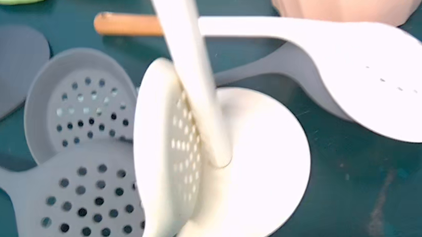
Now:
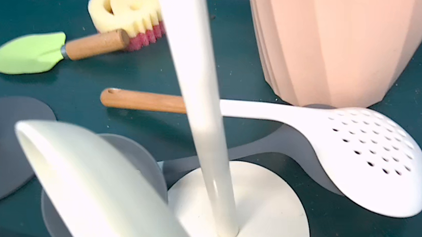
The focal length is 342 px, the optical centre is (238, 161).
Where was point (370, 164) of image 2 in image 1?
[382, 80]
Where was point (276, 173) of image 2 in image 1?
[278, 100]
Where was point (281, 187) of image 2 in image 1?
[282, 114]
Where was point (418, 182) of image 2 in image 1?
out of view
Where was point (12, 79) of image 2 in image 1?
[9, 9]
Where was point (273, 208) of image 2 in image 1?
[270, 136]
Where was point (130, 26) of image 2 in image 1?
out of view
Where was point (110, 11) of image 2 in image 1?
out of view
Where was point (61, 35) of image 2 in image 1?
out of view
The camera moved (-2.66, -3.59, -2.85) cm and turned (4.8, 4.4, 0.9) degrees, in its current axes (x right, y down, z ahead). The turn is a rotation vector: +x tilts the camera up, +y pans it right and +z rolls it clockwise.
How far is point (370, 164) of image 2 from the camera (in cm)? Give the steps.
In image 1: (382, 80)
Lens distortion: small, but non-square pixels can throw off triangulation
Estimated depth: about 27.9 cm
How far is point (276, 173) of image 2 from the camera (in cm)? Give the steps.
In image 1: (278, 100)
Lens distortion: small, but non-square pixels can throw off triangulation
Estimated depth: about 34.3 cm
